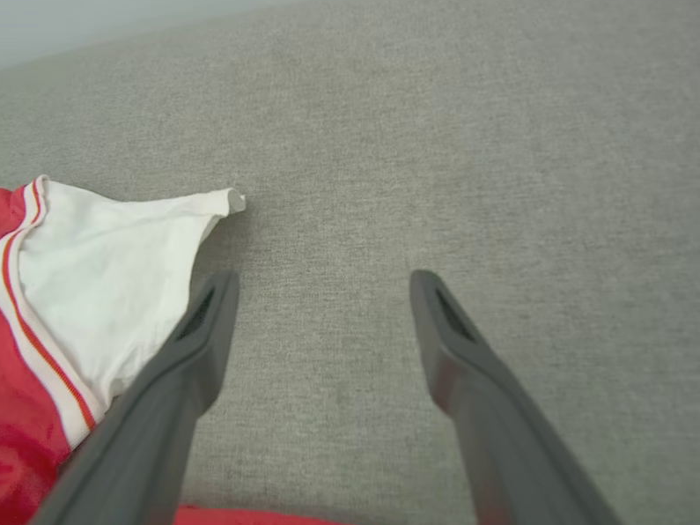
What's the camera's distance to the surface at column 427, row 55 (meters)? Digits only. 0.261
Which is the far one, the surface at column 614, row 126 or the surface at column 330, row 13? surface at column 330, row 13
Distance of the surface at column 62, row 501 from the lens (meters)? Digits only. 0.052
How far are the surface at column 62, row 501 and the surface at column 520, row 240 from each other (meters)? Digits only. 0.186
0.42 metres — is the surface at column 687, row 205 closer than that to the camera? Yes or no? yes
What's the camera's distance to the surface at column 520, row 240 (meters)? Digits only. 0.195
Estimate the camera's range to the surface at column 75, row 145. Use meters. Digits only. 0.278
